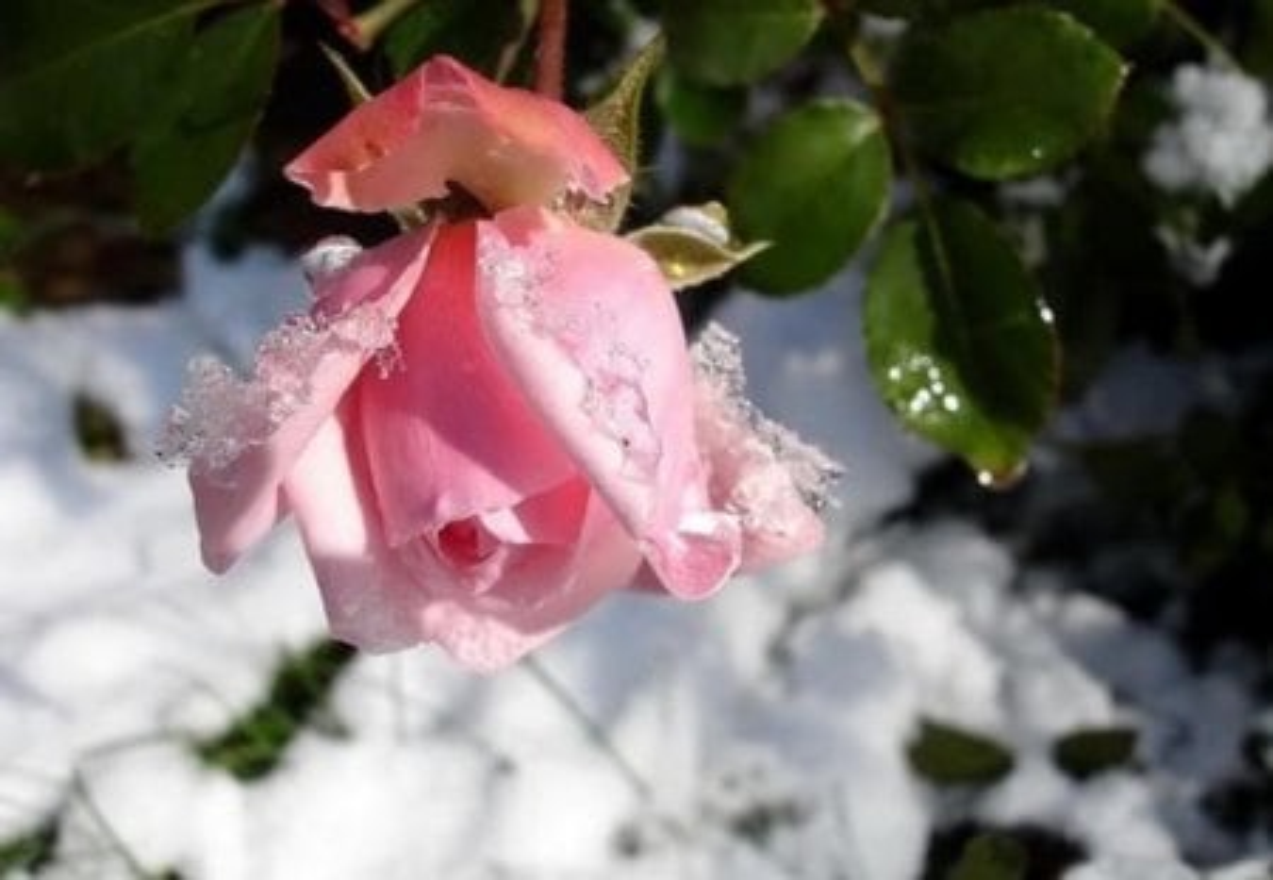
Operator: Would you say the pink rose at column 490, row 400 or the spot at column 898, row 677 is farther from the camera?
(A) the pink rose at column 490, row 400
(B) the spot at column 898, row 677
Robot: B
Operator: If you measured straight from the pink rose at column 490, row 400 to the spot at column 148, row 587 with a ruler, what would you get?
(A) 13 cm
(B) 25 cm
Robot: B
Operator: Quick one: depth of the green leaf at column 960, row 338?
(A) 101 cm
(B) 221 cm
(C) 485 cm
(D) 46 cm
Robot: D
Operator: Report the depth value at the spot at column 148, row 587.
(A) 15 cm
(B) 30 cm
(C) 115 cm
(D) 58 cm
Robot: D
